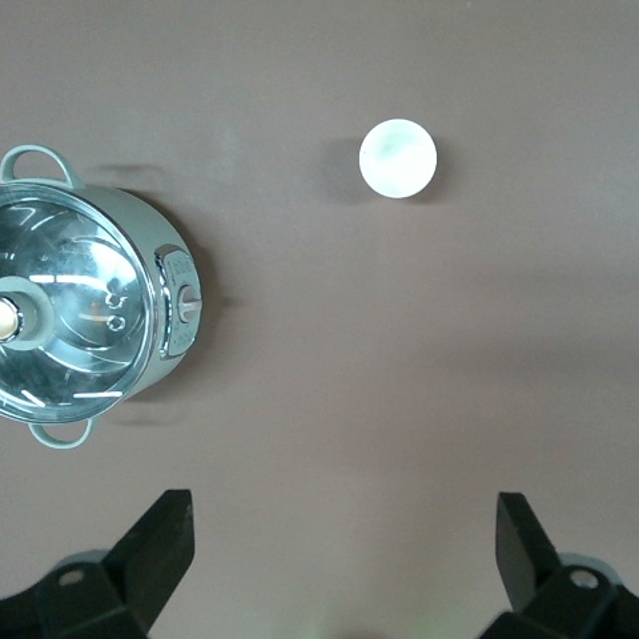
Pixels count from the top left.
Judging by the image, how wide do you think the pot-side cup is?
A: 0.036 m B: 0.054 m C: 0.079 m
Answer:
C
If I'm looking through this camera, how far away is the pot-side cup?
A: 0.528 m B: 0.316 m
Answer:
A
